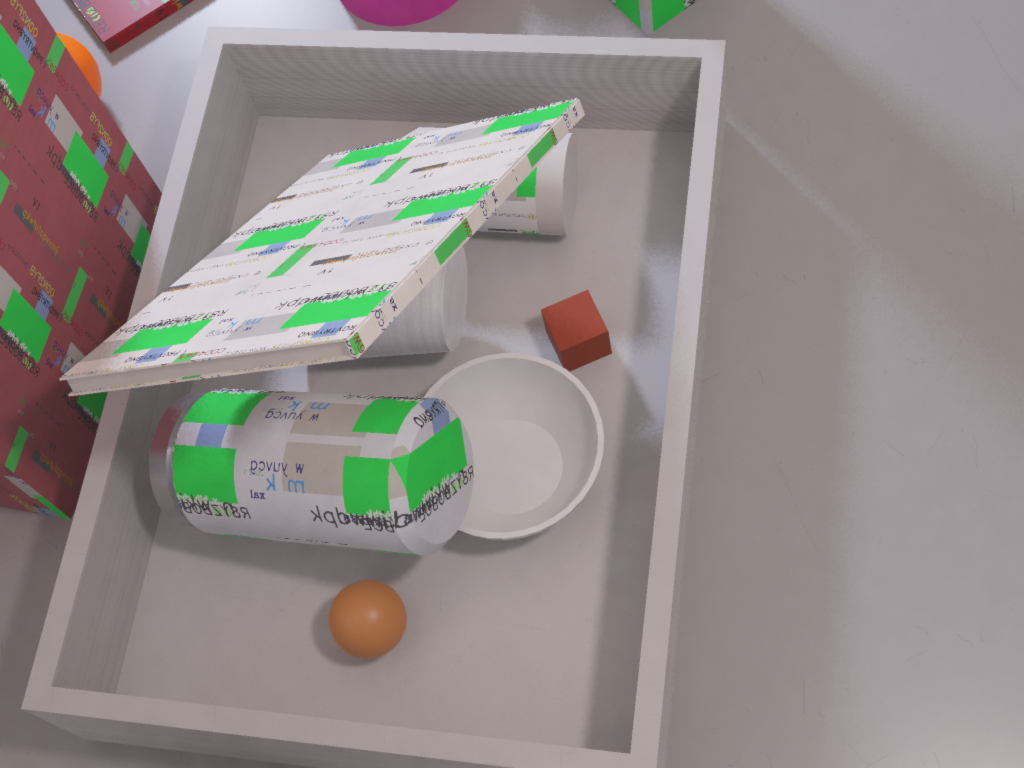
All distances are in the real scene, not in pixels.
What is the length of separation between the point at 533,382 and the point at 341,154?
0.168m

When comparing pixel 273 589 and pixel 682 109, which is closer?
pixel 273 589

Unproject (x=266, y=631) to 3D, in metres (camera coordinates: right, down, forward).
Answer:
(-0.129, 0.130, 0.753)

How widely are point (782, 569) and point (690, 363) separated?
0.393 feet

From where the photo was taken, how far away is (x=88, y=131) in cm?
75.9

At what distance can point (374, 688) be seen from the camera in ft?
2.404

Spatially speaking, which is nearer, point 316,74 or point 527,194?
point 527,194

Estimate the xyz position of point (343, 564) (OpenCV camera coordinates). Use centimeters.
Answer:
(-9.0, 9.6, 76.3)

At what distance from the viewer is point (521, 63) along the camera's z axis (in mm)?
809

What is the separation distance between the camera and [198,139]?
0.805 metres

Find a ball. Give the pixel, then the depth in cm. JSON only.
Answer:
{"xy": [367, 619], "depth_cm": 70.9}

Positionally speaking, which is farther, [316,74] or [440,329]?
[316,74]

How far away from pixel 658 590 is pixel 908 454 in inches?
6.93

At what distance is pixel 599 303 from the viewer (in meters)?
0.808

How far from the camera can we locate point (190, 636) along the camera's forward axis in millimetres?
758

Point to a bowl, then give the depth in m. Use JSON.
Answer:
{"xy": [523, 441], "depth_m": 0.775}

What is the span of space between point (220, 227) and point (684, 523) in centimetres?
33.2

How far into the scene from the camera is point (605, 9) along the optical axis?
0.897 meters

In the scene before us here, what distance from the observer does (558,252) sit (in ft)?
2.708
